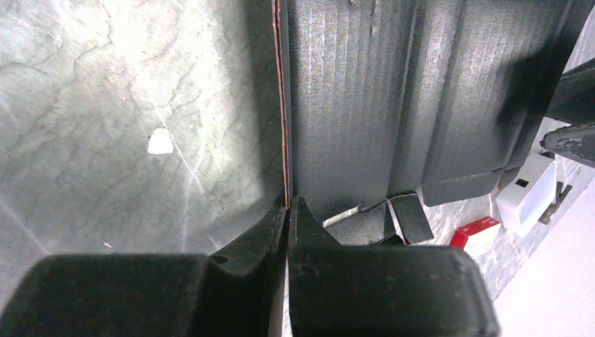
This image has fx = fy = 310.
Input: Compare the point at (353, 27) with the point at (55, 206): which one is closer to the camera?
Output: The point at (55, 206).
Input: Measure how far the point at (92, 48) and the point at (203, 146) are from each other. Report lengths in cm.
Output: Approx. 4.6 cm.
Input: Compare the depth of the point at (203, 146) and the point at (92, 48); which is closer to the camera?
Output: The point at (92, 48).
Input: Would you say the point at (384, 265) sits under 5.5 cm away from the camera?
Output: Yes.
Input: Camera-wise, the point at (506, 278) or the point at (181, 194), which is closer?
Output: The point at (181, 194).
